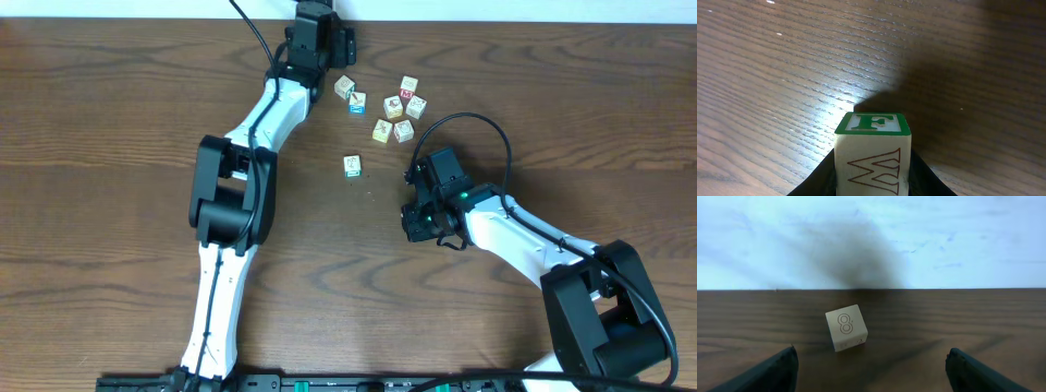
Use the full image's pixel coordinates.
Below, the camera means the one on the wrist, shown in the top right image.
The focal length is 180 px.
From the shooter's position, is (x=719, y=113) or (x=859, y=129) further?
(x=719, y=113)

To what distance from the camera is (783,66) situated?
10.5 centimetres

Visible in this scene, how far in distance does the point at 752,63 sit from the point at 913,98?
0.328ft

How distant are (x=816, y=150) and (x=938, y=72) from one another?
0.084m

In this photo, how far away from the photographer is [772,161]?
0.120 metres

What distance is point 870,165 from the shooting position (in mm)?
74

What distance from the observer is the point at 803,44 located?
0.099 m

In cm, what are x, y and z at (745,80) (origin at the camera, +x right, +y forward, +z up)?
(-8.0, 11.3, 1.1)

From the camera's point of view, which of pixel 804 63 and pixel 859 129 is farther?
pixel 804 63

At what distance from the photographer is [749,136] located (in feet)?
0.396

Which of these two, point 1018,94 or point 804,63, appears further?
point 804,63

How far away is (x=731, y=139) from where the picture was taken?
0.125m

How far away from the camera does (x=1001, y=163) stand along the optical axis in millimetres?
88

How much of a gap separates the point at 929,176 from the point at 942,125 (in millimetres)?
32

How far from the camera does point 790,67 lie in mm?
104

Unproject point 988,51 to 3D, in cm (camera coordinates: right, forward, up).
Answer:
(5.4, 8.0, 2.1)

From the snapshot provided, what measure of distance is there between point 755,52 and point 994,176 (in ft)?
0.496

